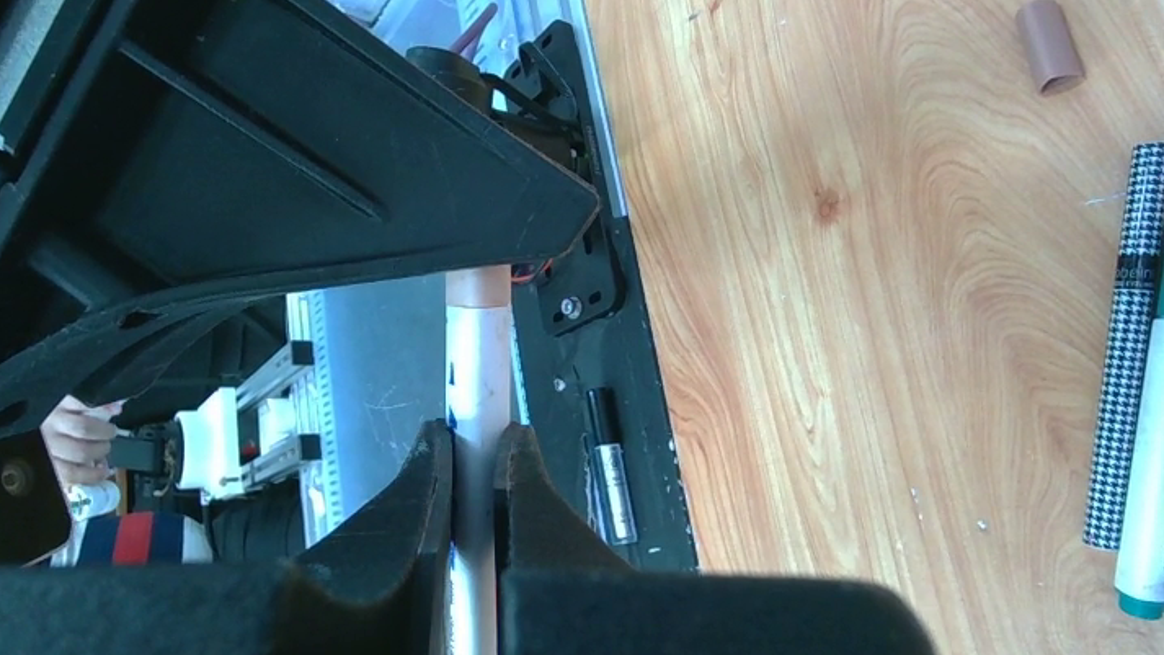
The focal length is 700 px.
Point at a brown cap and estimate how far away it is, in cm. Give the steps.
Pixel: (1057, 67)
Endpoints: (1032, 2), (1064, 88)
Size in the image = √((1064 - 1032)² + (88 - 2)²) = 92 px
Real size ≈ 3.3 cm
Distance = focal length × real size / size in the image = 700 × 3.3 / 92 = 25.1 cm
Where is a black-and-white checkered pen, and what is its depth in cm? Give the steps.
Pixel: (1153, 154)
Endpoints: (1101, 547), (1154, 142)
Size in the image = √((1154 - 1101)² + (547 - 142)²) = 408 px
Real size ≈ 12.8 cm
Distance = focal length × real size / size in the image = 700 × 12.8 / 408 = 22.0 cm
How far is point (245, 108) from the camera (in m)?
0.11
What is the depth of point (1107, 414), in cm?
22.2
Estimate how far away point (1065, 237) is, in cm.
23.9
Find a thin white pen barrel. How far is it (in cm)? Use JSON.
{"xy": [475, 288], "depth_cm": 13.2}
